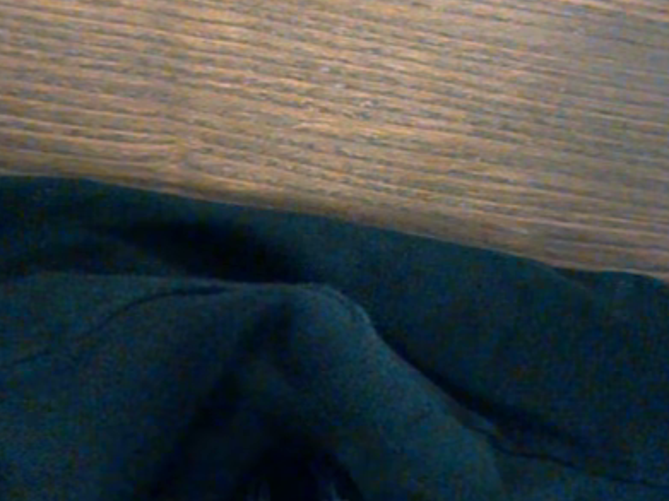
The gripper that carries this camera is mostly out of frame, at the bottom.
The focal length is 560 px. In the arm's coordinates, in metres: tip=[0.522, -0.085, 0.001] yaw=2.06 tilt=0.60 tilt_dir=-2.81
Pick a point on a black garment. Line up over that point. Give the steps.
Black garment: pixel (86, 371)
Where the gripper would land: (289, 486)
Error right in the image ≈ -0.036 m
Error up in the image ≈ 0.020 m
Image right, in the arm's axes = (cos(yaw), sin(yaw)) = (cos(2.06), sin(2.06)) = (-0.470, 0.883)
Image up, in the arm's axes = (-sin(yaw), cos(yaw)) = (-0.883, -0.470)
Move = error right × image right + error up × image up = -0.036 × (-0.470, 0.883) + 0.020 × (-0.883, -0.470) = (-0.001, -0.041) m
Goal = tip + move = (0.522, -0.085) + (-0.001, -0.041) = (0.521, -0.126) m
Length of the move = √((-0.001)² + (-0.041)²) = 0.041 m
Lined up before the move (within 0.02 m)? 0.041 ≥ 0.02, so no
